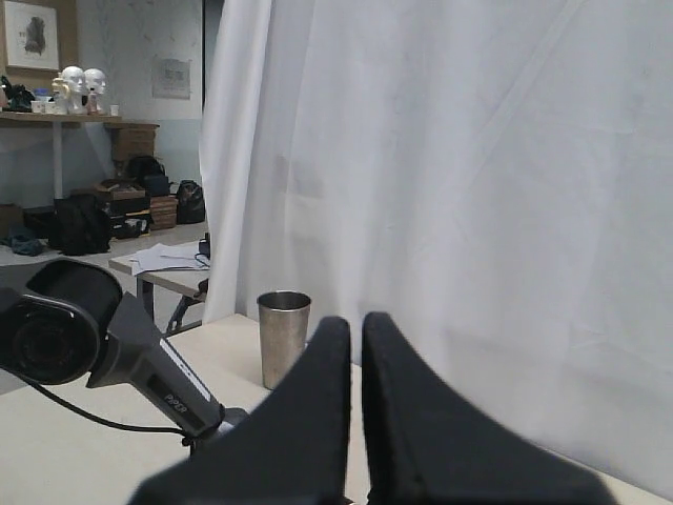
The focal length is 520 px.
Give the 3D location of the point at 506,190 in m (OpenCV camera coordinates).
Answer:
(0.243, -0.055, 0.740)

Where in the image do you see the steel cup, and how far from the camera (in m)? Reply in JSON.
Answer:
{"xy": [282, 331], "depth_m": 0.808}

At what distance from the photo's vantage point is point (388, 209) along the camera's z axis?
0.863m

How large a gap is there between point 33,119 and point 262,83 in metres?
3.122

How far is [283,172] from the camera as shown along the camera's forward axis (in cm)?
99.6

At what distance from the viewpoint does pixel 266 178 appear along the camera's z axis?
3.365 feet

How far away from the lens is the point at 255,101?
3.301 feet

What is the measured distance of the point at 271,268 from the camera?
1.053 metres

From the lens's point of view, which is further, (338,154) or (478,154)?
(338,154)

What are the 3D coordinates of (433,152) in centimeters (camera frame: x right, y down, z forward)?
(15.2, -12.0, 80.0)

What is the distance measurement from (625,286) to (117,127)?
4302 mm

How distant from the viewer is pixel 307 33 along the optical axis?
923 millimetres

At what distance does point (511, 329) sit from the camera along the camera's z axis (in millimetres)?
762

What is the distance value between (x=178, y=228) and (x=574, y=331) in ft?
13.530

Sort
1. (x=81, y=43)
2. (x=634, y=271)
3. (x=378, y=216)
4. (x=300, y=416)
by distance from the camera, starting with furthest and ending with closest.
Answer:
(x=81, y=43)
(x=378, y=216)
(x=634, y=271)
(x=300, y=416)

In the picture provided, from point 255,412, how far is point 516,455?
3.5cm

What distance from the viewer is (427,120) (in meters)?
0.800

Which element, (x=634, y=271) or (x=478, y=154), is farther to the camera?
(x=478, y=154)
